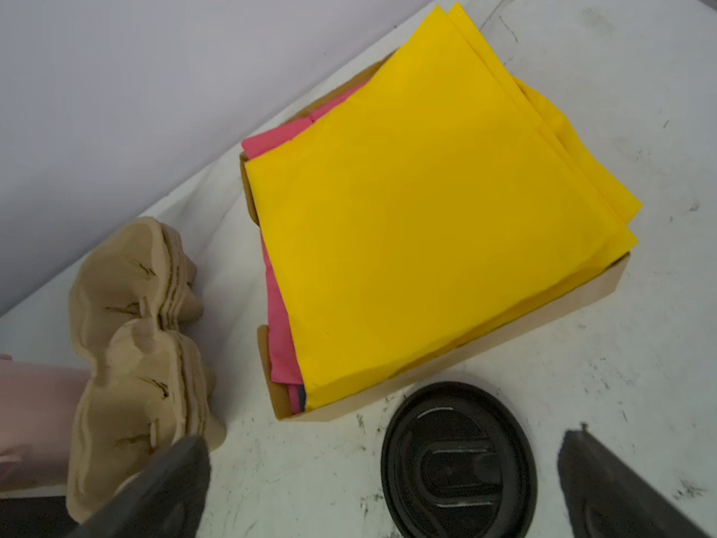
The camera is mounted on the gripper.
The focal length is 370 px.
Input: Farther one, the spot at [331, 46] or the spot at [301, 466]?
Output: The spot at [331, 46].
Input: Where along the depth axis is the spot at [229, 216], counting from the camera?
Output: Approx. 39.0 cm.
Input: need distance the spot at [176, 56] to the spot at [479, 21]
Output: Approx. 29.1 cm.
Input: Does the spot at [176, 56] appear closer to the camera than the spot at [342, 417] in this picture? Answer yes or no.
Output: No.
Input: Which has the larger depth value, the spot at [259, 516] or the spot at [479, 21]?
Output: The spot at [479, 21].
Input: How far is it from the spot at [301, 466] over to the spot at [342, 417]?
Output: Approx. 4.3 cm.
